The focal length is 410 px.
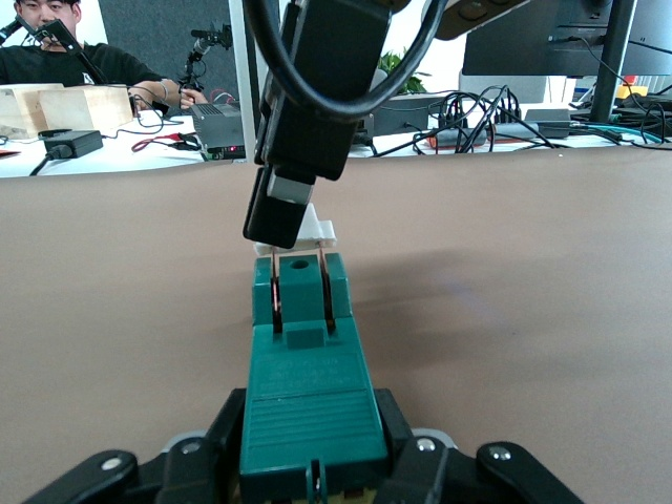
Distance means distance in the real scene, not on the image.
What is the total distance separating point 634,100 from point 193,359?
1.031 meters

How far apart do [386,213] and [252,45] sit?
271mm

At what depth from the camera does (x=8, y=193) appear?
1.503 ft

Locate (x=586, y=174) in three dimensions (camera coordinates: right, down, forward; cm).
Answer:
(29.9, -9.9, 48.8)

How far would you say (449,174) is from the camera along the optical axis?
19.41 inches

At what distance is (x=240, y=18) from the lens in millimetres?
459

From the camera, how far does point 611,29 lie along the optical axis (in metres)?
0.741

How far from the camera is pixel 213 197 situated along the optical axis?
424 millimetres

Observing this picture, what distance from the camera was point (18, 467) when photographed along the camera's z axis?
14.3 cm

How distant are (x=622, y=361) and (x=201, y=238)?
0.944ft

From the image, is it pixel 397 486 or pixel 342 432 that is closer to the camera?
pixel 397 486

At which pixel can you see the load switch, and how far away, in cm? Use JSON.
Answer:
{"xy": [306, 372], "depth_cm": 14.1}

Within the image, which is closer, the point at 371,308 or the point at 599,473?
the point at 599,473

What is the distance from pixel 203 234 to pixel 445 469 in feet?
0.909

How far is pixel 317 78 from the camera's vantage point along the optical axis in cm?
12.7

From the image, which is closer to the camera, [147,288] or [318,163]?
[318,163]

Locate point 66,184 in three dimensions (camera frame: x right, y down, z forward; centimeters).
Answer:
(-33.2, -8.8, 49.1)

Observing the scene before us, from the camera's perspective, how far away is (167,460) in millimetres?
110
